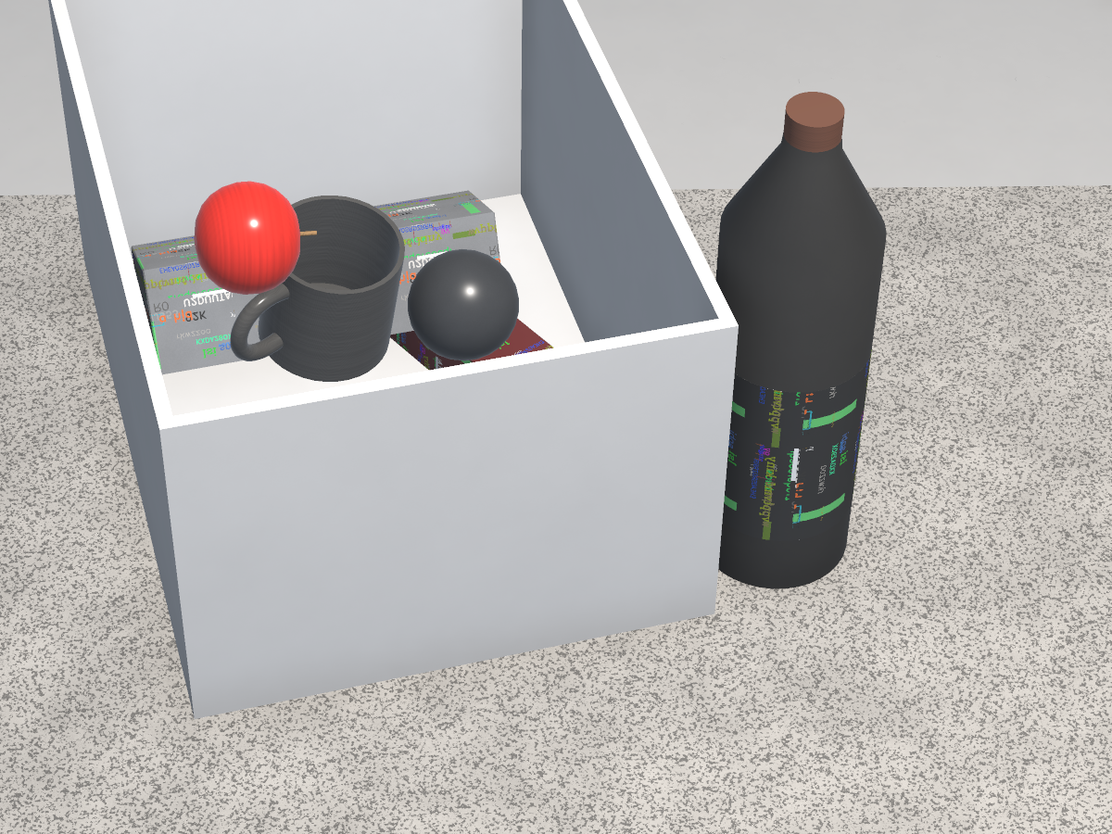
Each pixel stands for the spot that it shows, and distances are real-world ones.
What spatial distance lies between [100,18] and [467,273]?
27.4 centimetres

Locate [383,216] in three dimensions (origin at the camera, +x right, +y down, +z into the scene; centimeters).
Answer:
(-10.1, -11.7, 157.0)

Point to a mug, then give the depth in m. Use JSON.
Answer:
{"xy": [325, 317], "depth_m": 1.539}

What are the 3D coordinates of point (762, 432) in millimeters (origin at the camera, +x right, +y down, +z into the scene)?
(113, 8, 1467)

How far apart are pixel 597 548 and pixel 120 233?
1.010 ft

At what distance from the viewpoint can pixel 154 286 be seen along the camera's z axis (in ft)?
5.27

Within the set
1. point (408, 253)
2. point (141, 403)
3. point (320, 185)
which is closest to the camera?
point (141, 403)

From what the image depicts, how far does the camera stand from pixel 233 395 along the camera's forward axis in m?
1.66

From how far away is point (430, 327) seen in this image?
5.202 ft

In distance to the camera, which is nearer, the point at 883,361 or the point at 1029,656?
the point at 1029,656

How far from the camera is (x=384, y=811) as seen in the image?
1.43 m

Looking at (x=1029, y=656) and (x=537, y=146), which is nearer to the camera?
(x=1029, y=656)

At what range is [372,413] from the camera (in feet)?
4.44

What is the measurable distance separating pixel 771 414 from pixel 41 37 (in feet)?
5.80

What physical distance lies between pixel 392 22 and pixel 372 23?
0.01 metres

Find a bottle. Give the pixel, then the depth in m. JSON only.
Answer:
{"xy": [798, 349], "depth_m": 1.421}

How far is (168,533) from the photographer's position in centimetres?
140.2

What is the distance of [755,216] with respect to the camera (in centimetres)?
139.3

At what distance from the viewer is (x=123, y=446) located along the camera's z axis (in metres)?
1.63
